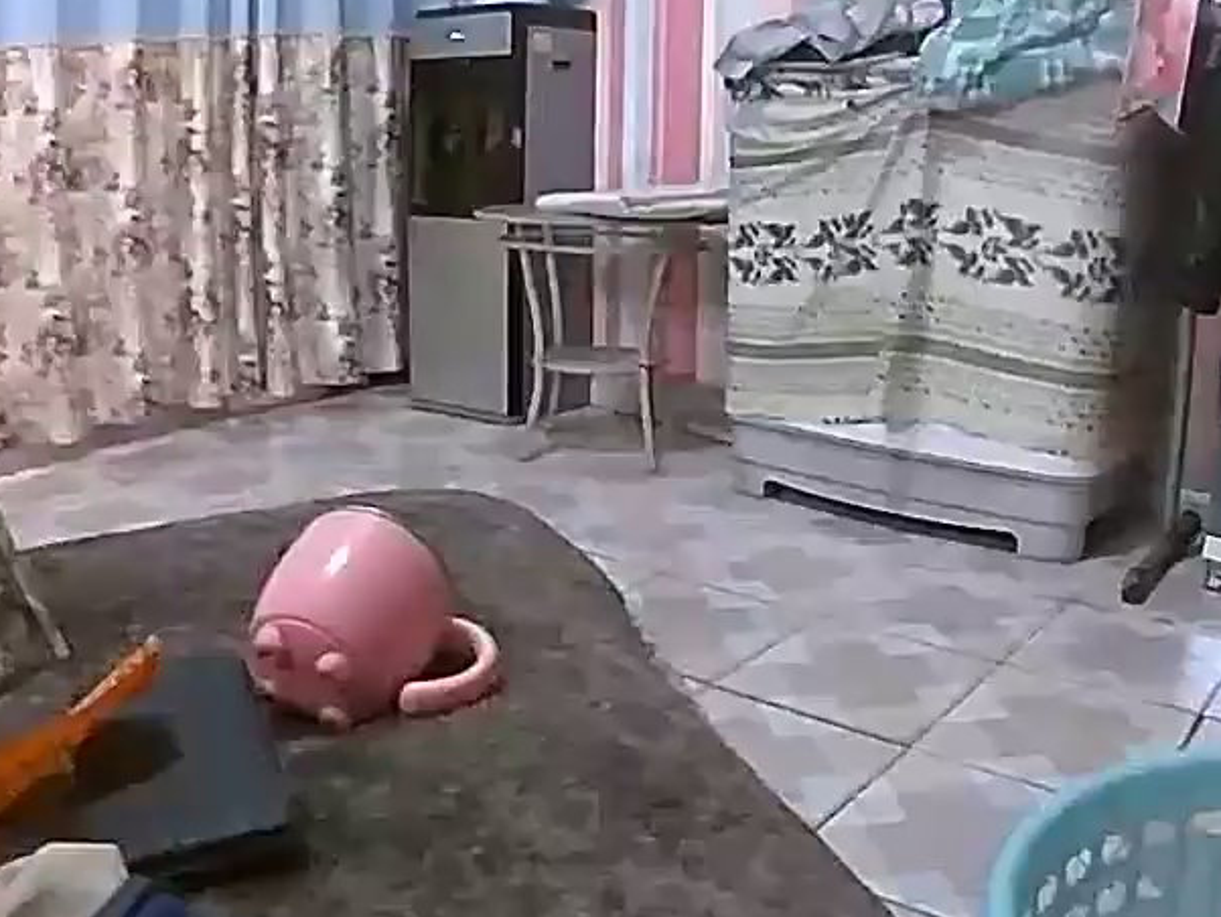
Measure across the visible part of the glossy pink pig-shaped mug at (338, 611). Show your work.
Actual size ≈ 8.7 cm
Opposite edges: (292, 545), (411, 715)
Apparent size = sqrt((411 - 292)^2 + (715 - 545)^2) = 208 px
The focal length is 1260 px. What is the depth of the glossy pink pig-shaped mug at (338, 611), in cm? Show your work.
Distance = focal length * actual size / apparent size = 1260 * 8.7 / 208 = 52.7 cm
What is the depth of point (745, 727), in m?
1.60
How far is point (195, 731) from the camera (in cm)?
45.5
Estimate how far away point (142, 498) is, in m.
2.41
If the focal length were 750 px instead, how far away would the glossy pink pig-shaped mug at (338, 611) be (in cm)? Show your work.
Distance = focal length * actual size / apparent size = 750 * 8.7 / 208 = 31.4 cm
